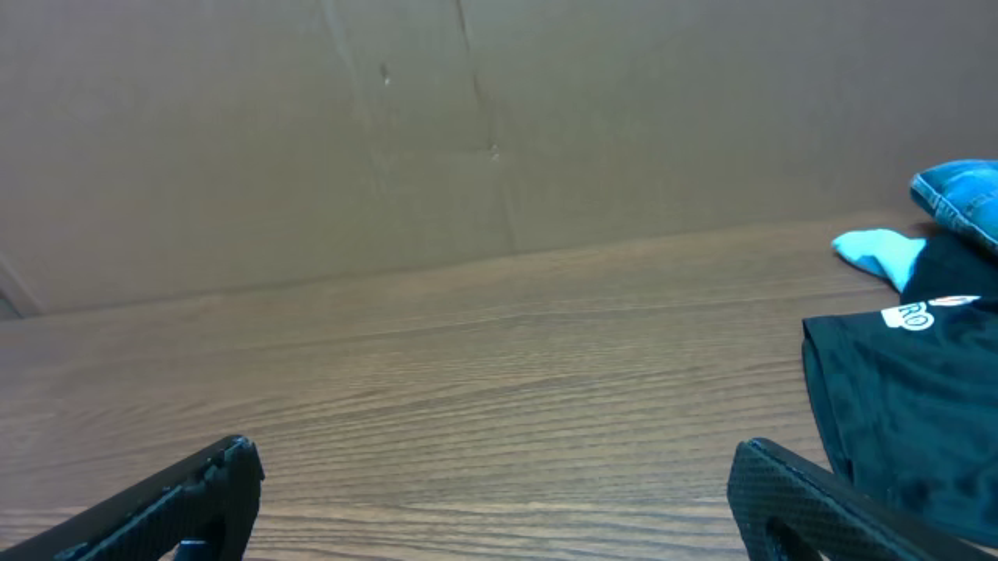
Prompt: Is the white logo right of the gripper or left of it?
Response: Right

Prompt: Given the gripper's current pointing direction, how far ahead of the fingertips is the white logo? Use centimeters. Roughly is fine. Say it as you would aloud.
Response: Twenty-three centimetres

